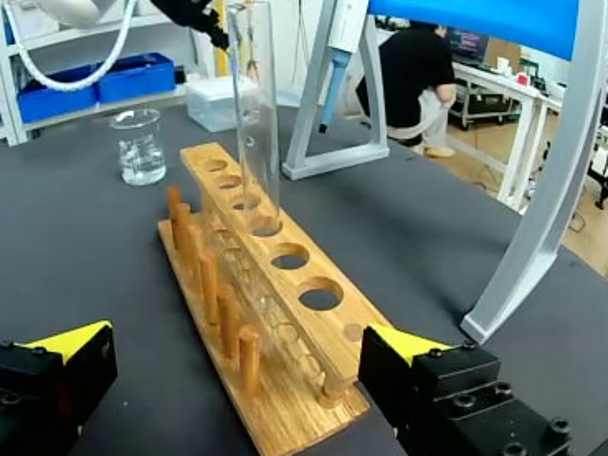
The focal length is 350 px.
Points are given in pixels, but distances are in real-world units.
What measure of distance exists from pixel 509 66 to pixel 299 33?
62.25 inches

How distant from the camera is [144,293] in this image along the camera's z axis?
26.1cm

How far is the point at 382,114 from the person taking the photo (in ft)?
1.49

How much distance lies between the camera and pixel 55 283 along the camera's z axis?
0.830ft

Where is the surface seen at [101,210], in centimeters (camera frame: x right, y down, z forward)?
(-23.0, -1.8, 35.1)

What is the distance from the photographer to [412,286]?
0.29 meters

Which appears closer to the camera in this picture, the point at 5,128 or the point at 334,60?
the point at 334,60

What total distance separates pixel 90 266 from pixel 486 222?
1.392ft

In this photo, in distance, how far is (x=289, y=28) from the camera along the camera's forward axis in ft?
7.66

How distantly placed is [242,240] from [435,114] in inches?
65.96

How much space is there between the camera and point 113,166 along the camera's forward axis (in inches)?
17.34

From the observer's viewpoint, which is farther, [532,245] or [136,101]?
[136,101]

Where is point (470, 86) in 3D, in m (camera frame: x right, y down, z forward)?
(1.604, -1.253, 2.805)

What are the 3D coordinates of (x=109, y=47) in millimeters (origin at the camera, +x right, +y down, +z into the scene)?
(-1199, -1162, 1753)

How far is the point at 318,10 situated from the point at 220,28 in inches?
94.05

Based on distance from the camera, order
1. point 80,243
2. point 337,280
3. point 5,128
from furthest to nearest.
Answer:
point 5,128 > point 80,243 > point 337,280

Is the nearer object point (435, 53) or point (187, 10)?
point (187, 10)

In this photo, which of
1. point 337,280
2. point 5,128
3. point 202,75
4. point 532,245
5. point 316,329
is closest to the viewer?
point 316,329

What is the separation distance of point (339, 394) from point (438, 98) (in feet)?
5.61

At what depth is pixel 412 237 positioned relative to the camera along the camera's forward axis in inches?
13.57

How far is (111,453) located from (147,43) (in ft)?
7.78

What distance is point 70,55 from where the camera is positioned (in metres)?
1.62

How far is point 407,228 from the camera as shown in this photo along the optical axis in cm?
35.5
